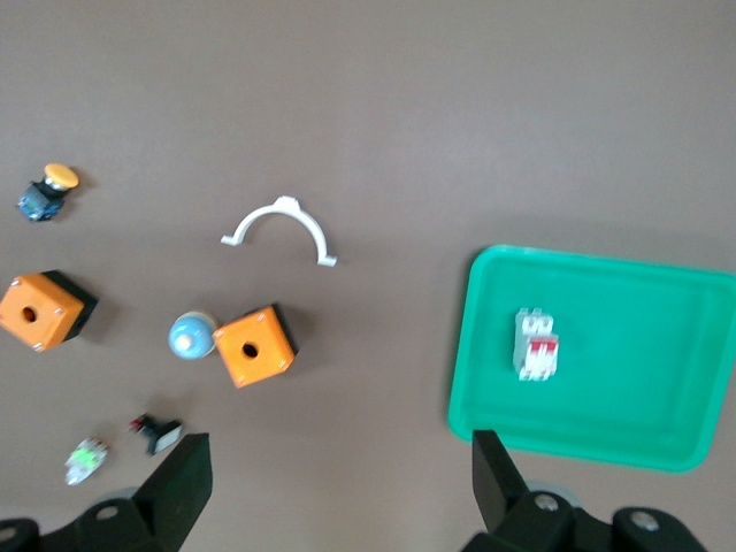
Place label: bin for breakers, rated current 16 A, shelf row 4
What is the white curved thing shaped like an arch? It looks like a white arched handle or bracket, possibly plastic.
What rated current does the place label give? The label gives a rated current of 16 A.
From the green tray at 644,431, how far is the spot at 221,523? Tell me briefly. Approximately 62.8 cm.
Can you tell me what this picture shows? A robot gripper's black fingers reach over a grey-brown surface with scattered small electrical-looking parts, a white arched piece, and a green tray holding one item.
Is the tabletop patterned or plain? The tabletop is a plain greyish-brown with no obvious pattern.
